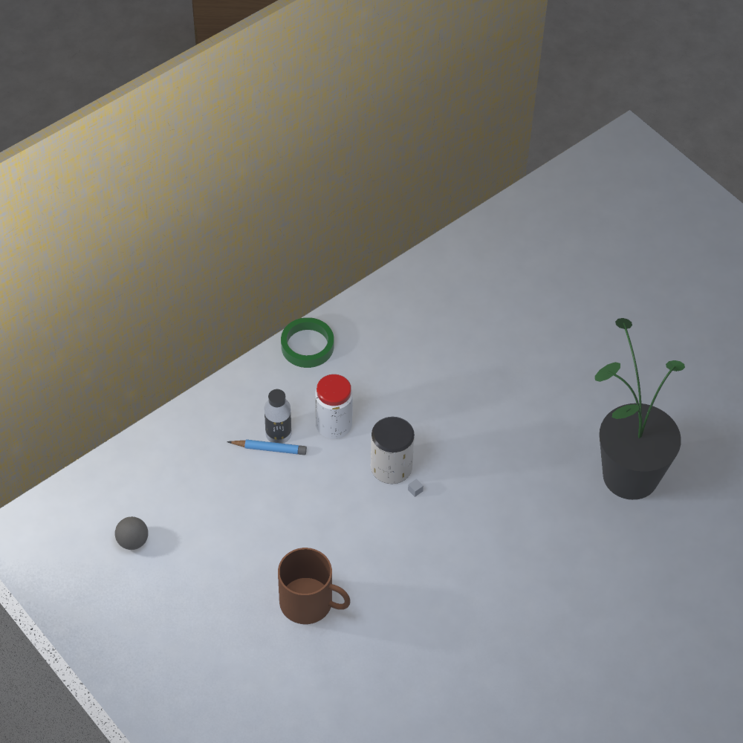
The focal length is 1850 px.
the bottle at pixel column 278, row 417–the jar at pixel column 333, row 406 distance:
0.3 ft.
the spot at column 377, row 61 range from camera:
11.7 ft.
dist the spot at column 633, row 421 to the marker at pixel column 270, row 446:
2.1 ft.
